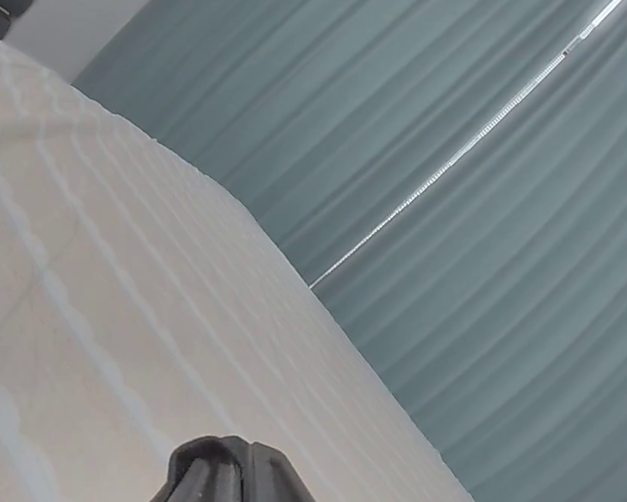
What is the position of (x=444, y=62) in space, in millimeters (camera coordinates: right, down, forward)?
(539, -740, 1457)

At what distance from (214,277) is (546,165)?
1.39 meters

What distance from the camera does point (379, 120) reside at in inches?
58.15

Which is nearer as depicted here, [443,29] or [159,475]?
[159,475]

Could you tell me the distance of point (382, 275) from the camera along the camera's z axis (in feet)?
4.68

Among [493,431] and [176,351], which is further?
[493,431]

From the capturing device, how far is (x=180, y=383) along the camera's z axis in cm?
23.7

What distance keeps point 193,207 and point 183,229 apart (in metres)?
0.14

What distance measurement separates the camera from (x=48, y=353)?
0.15 meters

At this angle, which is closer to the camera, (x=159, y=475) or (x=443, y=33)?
(x=159, y=475)

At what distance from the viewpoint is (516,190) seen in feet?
4.52

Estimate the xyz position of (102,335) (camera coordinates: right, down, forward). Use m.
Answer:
(-0.120, 0.049, 0.201)

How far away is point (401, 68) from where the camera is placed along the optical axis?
1483 millimetres

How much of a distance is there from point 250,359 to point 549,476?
1504 millimetres

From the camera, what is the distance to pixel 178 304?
31.6 centimetres

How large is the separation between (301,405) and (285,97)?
139.7 centimetres

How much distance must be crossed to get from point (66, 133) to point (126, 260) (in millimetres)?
181

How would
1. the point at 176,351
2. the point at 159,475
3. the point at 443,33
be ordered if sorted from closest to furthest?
the point at 159,475
the point at 176,351
the point at 443,33

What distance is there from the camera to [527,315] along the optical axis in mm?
1334

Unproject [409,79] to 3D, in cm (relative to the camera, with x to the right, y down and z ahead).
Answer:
(39.1, -66.8, 147.4)

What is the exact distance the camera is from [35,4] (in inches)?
50.91

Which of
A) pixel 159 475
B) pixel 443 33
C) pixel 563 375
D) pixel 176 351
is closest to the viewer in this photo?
pixel 159 475

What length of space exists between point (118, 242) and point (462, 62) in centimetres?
156.4
